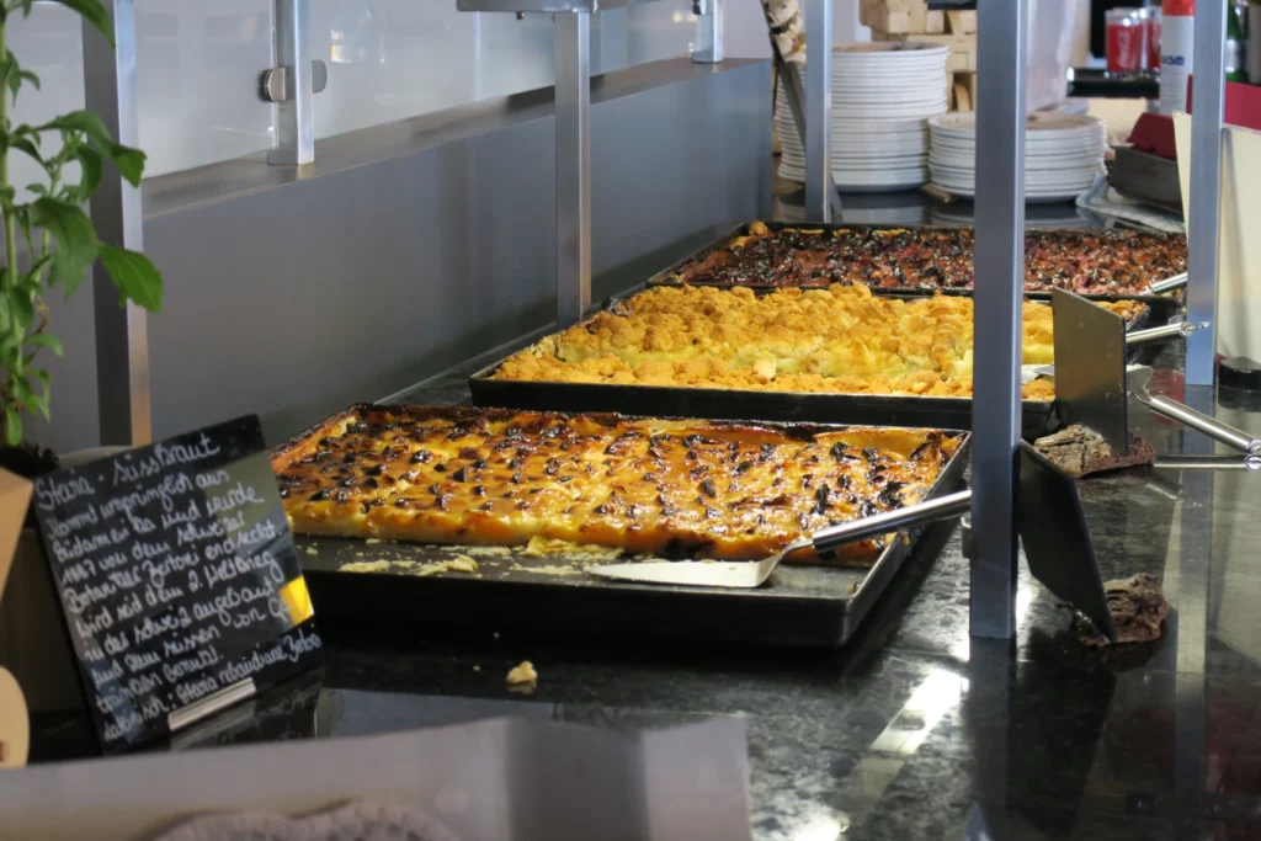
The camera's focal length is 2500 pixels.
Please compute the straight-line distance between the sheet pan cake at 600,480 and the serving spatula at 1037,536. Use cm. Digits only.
34
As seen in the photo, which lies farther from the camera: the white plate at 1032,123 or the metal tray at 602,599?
white plate
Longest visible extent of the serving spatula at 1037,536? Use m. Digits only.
0.31
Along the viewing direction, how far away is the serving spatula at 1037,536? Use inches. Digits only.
60
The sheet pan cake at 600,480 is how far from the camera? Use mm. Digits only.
1731
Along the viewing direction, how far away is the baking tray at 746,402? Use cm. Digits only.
199
